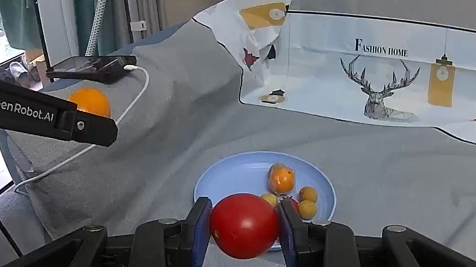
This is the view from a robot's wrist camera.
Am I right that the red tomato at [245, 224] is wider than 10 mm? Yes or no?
Yes.
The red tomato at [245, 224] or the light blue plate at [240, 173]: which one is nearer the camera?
Pretty sure it's the red tomato.
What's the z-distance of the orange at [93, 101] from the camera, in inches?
It's roughly 8.3 in from the lens.
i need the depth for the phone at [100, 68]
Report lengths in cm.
That's 47.6 cm.
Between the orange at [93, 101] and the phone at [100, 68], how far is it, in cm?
They're about 30.0 cm apart.
